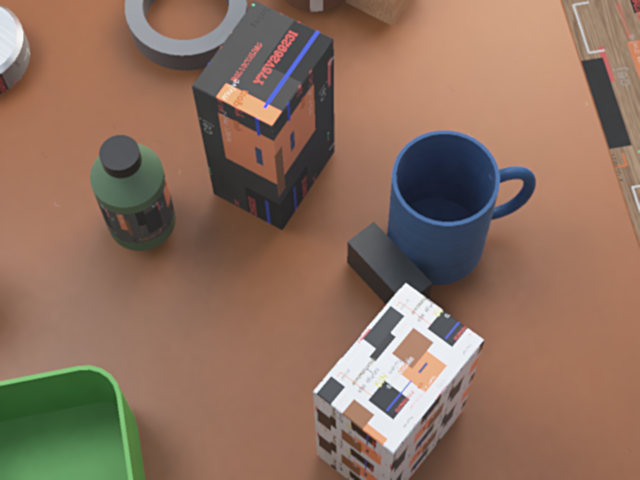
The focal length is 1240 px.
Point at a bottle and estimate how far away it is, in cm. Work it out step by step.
Location: (132, 194)
Edge pixels: (98, 203), (166, 181)
Span in pixels = √((166 − 98)² + (203 − 181)²) = 71 px
Real span ≈ 5.5 cm
Distance = focal length × real span / span in pixels = 1240 × 5.5 / 71 = 96.1 cm
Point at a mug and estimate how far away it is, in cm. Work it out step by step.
Location: (448, 193)
Edge pixels: (403, 252), (486, 148)
Span in pixels = √((486 − 403)² + (252 − 148)²) = 133 px
Real span ≈ 10.4 cm
Distance = focal length × real span / span in pixels = 1240 × 10.4 / 133 = 97.0 cm
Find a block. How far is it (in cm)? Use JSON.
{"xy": [384, 264], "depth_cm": 95.7}
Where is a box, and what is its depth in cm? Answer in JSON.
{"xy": [395, 390], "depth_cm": 79.3}
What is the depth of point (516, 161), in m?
1.04
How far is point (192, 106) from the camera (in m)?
1.07
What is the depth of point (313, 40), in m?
0.89
